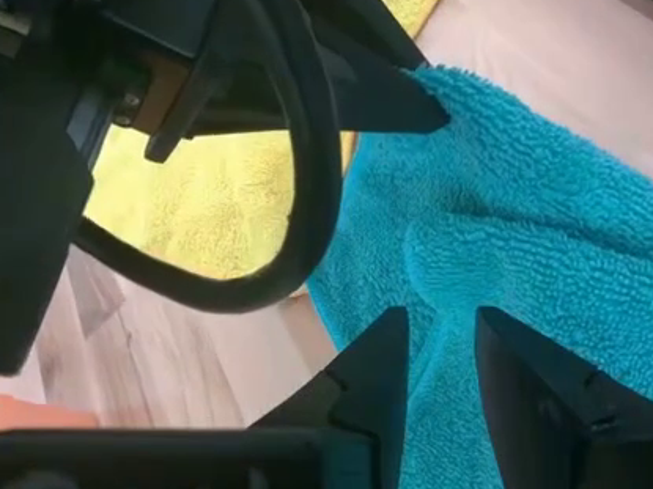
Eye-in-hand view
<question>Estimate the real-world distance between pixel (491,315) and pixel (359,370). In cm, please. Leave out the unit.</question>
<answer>3.6</answer>
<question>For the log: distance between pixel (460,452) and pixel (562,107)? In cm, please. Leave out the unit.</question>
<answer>15.2</answer>
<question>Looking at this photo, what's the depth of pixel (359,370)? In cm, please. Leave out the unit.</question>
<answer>7.4</answer>
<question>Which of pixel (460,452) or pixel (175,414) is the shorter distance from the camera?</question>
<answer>pixel (460,452)</answer>
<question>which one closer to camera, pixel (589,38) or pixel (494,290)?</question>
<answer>pixel (494,290)</answer>
